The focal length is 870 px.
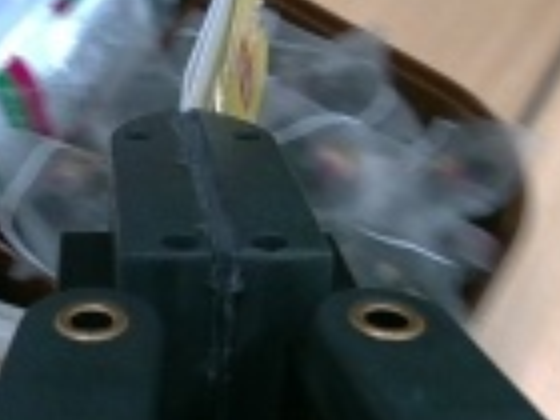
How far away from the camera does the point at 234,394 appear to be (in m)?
0.09

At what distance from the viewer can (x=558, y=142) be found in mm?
364

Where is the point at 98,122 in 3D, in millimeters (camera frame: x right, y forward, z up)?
(-56, 262, 27)

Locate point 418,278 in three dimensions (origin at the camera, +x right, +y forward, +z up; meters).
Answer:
(0.036, 0.246, -0.018)

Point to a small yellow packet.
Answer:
(234,38)

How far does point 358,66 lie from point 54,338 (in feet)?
0.69

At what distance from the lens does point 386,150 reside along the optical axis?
267 millimetres

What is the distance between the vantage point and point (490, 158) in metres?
0.27

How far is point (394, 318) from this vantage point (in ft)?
0.28

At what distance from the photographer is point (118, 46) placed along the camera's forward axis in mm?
276

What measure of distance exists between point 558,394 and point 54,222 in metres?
0.18

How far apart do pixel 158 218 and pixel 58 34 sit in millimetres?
181

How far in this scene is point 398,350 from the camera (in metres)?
0.08

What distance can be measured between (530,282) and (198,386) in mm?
258

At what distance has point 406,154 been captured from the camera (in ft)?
0.88
